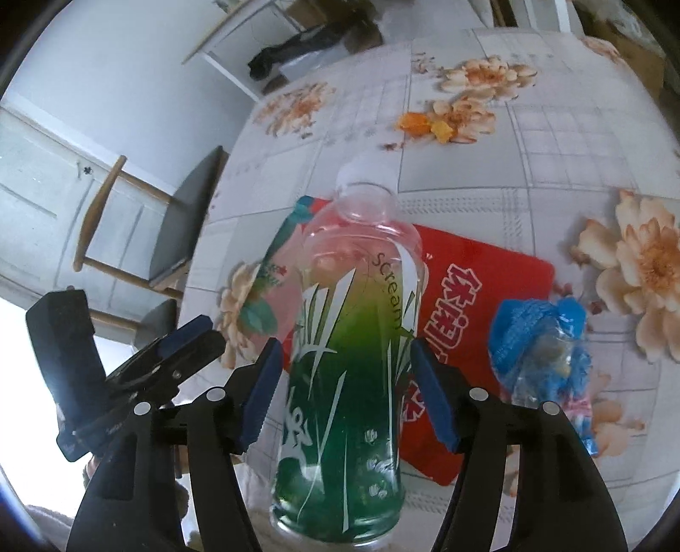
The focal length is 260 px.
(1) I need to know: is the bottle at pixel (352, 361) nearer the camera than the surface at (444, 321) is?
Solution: Yes
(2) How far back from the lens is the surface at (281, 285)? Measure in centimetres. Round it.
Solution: Looking through the camera, the surface at (281, 285) is about 21 centimetres away.
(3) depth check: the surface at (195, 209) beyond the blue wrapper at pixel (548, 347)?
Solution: Yes
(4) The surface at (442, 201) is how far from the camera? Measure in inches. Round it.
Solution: The surface at (442, 201) sits 7 inches from the camera.
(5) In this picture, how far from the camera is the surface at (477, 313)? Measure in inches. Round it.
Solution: From where the picture was taken, the surface at (477, 313) is about 5 inches away.
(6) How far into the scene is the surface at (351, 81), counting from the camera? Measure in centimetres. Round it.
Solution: Along the camera's viewing axis, the surface at (351, 81) is 29 centimetres out.
